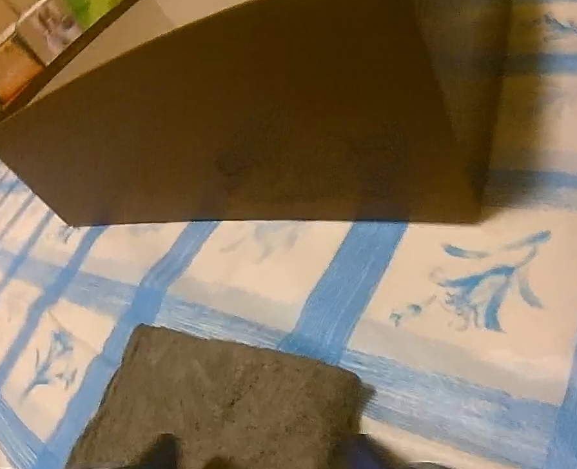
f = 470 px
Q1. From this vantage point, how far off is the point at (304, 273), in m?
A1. 0.229

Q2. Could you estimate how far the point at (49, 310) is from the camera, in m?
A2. 0.323

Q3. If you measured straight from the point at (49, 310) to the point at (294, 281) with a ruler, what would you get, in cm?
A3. 20.4

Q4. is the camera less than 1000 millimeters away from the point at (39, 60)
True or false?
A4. True.

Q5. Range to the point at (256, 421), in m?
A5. 0.164

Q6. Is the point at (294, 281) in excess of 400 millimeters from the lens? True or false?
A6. False.

